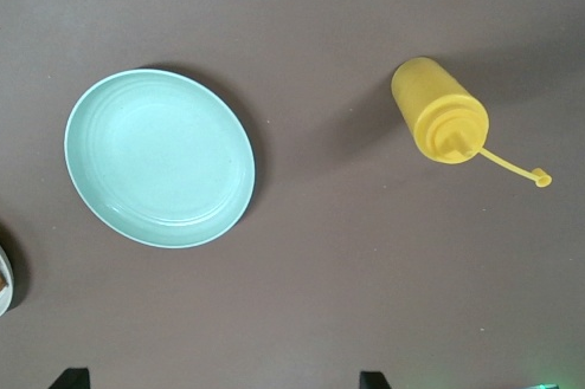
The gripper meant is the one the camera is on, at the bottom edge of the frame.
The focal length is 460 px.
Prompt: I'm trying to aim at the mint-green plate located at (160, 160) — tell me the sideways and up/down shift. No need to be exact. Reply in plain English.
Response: Move 4 inches to the left and 3 inches up.

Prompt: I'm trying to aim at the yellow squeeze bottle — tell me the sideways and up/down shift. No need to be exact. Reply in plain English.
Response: Move 5 inches to the right and 4 inches up.

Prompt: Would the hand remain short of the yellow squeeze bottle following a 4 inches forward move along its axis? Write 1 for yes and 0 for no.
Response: 1

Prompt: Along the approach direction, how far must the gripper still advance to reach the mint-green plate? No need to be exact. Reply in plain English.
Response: That'd be 14 inches.

